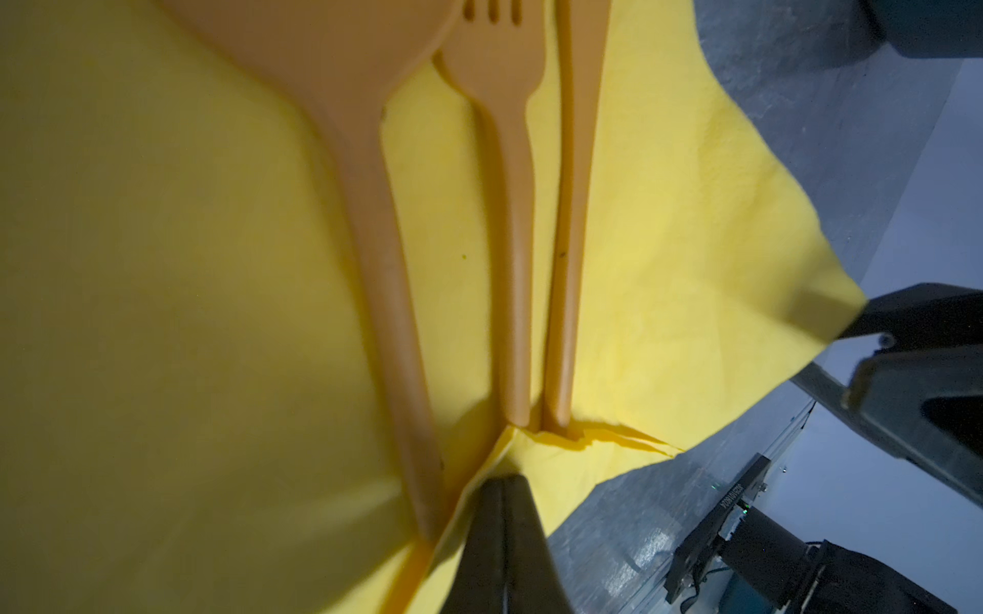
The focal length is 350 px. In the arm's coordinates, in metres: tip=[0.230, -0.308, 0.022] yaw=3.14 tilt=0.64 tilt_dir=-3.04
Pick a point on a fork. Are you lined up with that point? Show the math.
Fork: at (493, 52)
Where the gripper would land if lowered straight down: (482, 486)
Gap right in the image: about 0.002 m
Gap up in the image: about 0.097 m
Image right, in the arm's axes = (cos(yaw), sin(yaw)) = (cos(3.14), sin(3.14)) = (-1.000, 0.002)
Image up, in the arm's axes = (-sin(yaw), cos(yaw)) = (-0.002, -1.000)
Move = gap right * image right + gap up * image up = 0.002 * (-1.000, 0.002) + 0.097 * (-0.002, -1.000) = (-0.002, -0.097) m
New position = tip + move = (0.230, -0.308) + (-0.002, -0.097) = (0.228, -0.405) m
Length of the move = sqrt((-0.002)^2 + (-0.097)^2) = 0.097 m
Lined up (within 0.02 m)? 0.097 >= 0.02, so no
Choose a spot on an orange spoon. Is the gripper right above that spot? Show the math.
Orange spoon: at (336, 49)
Where the gripper would land if lowered straight down: (482, 486)
Gap right in the image: about -0.023 m
Gap up in the image: about 0.095 m
Image right, in the arm's axes = (cos(yaw), sin(yaw)) = (cos(3.14), sin(3.14)) = (-1.000, 0.002)
Image up, in the arm's axes = (-sin(yaw), cos(yaw)) = (-0.002, -1.000)
Move = gap right * image right + gap up * image up = -0.023 * (-1.000, 0.002) + 0.095 * (-0.002, -1.000) = (0.023, -0.095) m
New position = tip + move = (0.230, -0.308) + (0.023, -0.095) = (0.253, -0.403) m
Length of the move = sqrt(0.023^2 + (-0.095)^2) = 0.098 m
Lined up (within 0.02 m)? 0.098 >= 0.02, so no
